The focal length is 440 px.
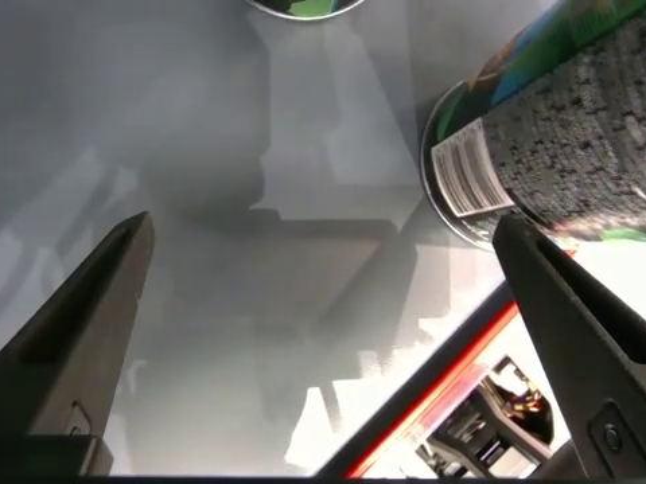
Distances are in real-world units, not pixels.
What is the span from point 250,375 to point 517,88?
12.2cm

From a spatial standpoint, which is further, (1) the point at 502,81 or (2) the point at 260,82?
(2) the point at 260,82

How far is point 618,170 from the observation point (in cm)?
10.0

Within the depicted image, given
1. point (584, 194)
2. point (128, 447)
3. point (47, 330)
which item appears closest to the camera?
point (47, 330)

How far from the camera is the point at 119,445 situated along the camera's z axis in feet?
0.486

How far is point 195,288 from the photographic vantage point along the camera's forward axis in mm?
154

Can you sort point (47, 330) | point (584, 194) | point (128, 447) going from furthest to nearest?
point (128, 447), point (584, 194), point (47, 330)

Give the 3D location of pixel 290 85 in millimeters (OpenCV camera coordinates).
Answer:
(-13, -58, 163)

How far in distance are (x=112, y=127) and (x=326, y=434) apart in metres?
0.135

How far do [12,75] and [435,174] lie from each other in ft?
0.511

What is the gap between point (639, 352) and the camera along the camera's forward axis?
0.089 m

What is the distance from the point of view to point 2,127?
15.0 cm

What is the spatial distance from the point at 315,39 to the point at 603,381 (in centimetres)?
14.0

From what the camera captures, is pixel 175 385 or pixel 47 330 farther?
pixel 175 385

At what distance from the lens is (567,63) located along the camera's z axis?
0.341 feet

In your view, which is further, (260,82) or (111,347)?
(260,82)

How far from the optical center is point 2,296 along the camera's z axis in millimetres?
146

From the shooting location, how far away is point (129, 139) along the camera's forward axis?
155 millimetres

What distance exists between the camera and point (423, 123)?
0.550 feet

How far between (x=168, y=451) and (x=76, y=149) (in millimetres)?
112

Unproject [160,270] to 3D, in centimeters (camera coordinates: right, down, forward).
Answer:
(-5.8, 1.1, 15.4)

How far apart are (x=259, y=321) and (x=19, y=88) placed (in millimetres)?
121

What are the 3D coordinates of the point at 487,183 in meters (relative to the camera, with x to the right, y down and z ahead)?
(0.049, -0.018, 0.137)
